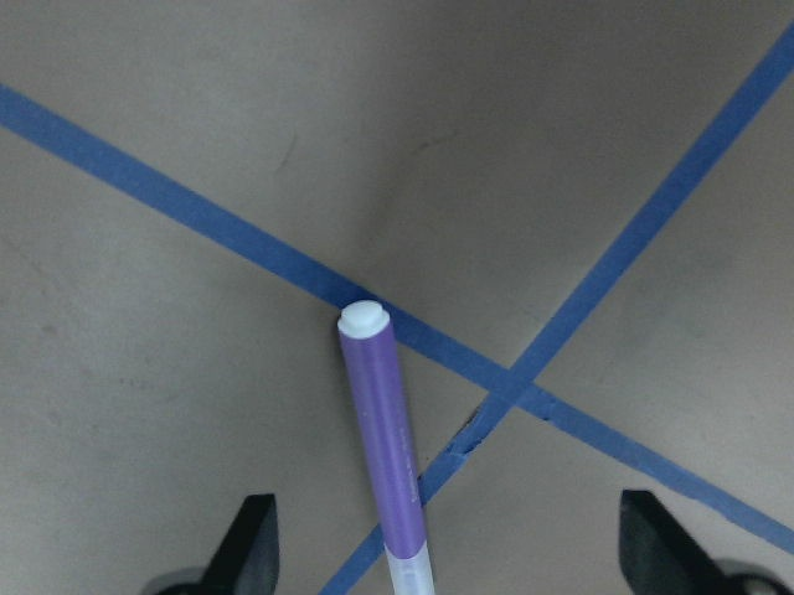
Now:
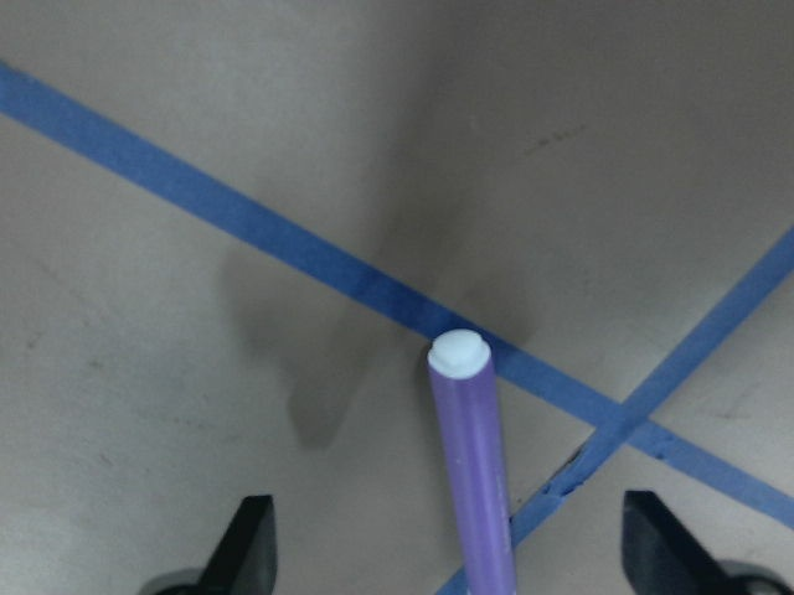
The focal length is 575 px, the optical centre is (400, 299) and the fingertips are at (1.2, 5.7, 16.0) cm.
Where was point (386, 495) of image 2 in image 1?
[309, 452]
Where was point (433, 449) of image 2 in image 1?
[349, 410]
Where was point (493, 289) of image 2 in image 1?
[390, 267]
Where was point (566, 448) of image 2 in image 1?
[464, 409]
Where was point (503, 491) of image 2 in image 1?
[407, 444]
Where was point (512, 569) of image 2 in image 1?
[423, 524]
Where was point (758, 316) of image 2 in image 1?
[615, 293]
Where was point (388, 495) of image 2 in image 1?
[311, 452]
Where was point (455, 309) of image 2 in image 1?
[361, 283]
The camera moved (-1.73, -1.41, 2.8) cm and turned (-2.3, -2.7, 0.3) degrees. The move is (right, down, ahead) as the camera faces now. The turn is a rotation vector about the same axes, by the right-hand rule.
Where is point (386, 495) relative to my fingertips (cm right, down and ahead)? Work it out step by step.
In image 1: (309, 452)
Lens distortion: small
Without the rotation = (309, 452) rotated by (2.3, 2.7, -0.3) degrees = (338, 427)
Shift in y = 427 - 495 = -68 px
Pixels from centre = 427 - 299 = 128 px
Depth = (focal length · move down - pixels from centre · move ahead) / shift = (575 · (-1.41) - 128 · 2.8) / (-68) = (-810.75 - 358.4) / (-68) = -1169.15 / (-68) = 17.2 cm
Right of the camera = (x - centre x) · depth / focal length = (386 - 400) · 17.2 / 575 = -0.4 cm
Down from the camera = (y - centre y) · depth / focal length = (495 - 299) · 17.2 / 575 = 5.9 cm
Offset = (right, down, depth) - fingertips = (-0.4, 5.9, 17.2) - (1.2, 5.7, 16.0) = (-1.6, 0.2, 1.2) cm
If I closed now, would that point be between the fingertips? maybe
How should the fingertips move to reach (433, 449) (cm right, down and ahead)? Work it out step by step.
In image 1: (349, 410)
Lens distortion: small
Without the rotation = (349, 410) rotated by (2.3, 2.7, -0.3) degrees = (377, 386)
Shift in y = 386 - 449 = -63 px
Pixels from centre = 386 - 299 = 87 px
Depth = (focal length · move down - pixels from centre · move ahead) / shift = (575 · (-1.41) - 87 · 2.8) / (-63) = (-810.75 - 243.6) / (-63) = -1054.35 / (-63) = 16.7 cm
Right of the camera = (x - centre x) · depth / focal length = (433 - 400) · 16.7 / 575 = 1.0 cm
Down from the camera = (y - centre y) · depth / focal length = (449 - 299) · 16.7 / 575 = 4.4 cm
Offset = (right, down, depth) - fingertips = (1.0, 4.4, 16.7) - (1.2, 5.7, 16.0) = (-0.2, -1.3, 0.7) cm
If I closed now, would that point be between the fingertips? maybe
